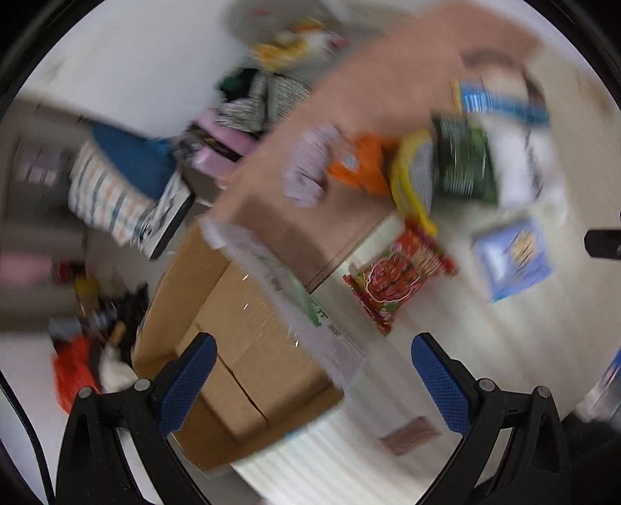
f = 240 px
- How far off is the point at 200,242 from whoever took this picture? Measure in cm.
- 30.6 centimetres
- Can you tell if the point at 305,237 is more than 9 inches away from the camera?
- yep
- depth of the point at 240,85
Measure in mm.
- 772 millimetres
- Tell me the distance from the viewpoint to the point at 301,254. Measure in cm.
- 31.8 centimetres
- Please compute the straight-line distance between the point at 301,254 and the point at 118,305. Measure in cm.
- 211.2 centimetres
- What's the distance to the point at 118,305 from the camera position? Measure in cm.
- 153.7 centimetres
